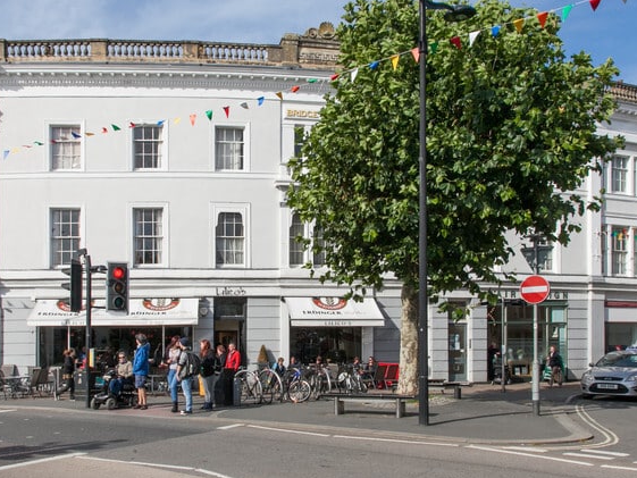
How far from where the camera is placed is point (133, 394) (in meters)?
20.5

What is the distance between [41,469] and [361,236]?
988cm

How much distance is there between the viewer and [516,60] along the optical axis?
60.6ft

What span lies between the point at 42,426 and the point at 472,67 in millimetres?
11243

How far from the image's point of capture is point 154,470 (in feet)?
36.4

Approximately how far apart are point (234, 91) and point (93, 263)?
286 inches

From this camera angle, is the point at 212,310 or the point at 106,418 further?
the point at 212,310

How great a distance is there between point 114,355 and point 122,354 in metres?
5.73

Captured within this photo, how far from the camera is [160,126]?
2805 cm

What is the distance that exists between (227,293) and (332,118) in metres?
10.4

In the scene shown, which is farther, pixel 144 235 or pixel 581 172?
pixel 144 235

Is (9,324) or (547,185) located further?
(9,324)

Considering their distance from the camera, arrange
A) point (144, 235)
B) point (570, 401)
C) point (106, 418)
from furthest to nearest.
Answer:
point (144, 235)
point (570, 401)
point (106, 418)

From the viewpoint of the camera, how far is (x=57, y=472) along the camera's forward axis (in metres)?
11.0

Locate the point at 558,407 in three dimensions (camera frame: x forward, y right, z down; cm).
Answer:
(2150, 573, 403)

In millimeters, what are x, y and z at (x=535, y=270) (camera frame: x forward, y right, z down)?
(21826, 5310, 771)

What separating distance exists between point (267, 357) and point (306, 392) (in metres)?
6.99

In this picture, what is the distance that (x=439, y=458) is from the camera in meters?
12.6

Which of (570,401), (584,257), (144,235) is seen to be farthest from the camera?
(584,257)

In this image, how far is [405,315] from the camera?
20.2 metres

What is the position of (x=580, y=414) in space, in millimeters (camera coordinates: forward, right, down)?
(19632, 5721, 3841)

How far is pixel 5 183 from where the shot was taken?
2753cm

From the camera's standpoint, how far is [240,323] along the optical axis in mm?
28470
